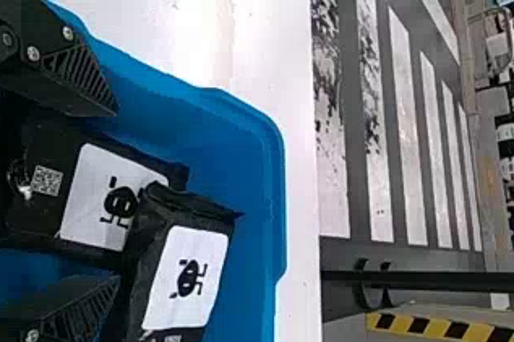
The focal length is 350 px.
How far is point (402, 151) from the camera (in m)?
3.134
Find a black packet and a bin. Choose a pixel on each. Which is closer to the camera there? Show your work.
Black packet: pixel (44, 180), depth ≈ 18.3 cm
Bin: pixel (185, 123), depth ≈ 24.7 cm
Comparison: 18.3 < 24.7
Closer: black packet
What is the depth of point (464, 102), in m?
5.784
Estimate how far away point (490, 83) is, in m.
6.258
